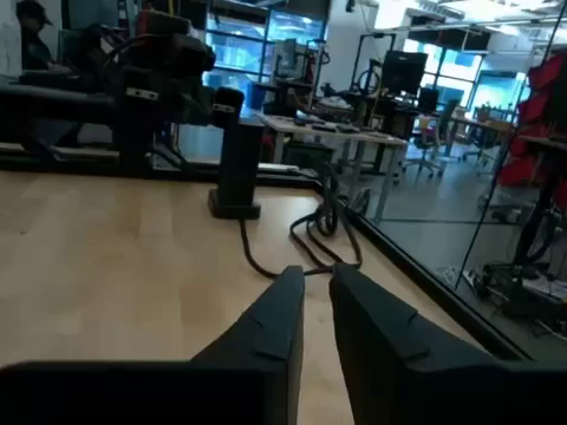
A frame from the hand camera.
Q1. What distance is there between point x=414, y=211 and point x=503, y=30?
[a] 4.78m
[b] 7.37m
[c] 3.11m
A1. [c] 3.11m

Q2. Depth to point x=503, y=30, please.
[a] 9.54m
[b] 18.12m
[c] 2.64m
[d] 5.02m
A2. [d] 5.02m

Q3. How far does point x=279, y=131 lie from the point of view of this shot?
[a] 0.45m
[b] 1.51m
[c] 2.78m
[d] 0.82m
A3. [c] 2.78m

Q4. What's the length of the vector from point x=343, y=300 to point x=15, y=32?
[a] 1.95m
[b] 3.26m
A4. [b] 3.26m

Q5. Of point x=414, y=211 and point x=15, y=32, which lies nearer to the camera?
[a] point x=15, y=32
[b] point x=414, y=211
A5. [a] point x=15, y=32

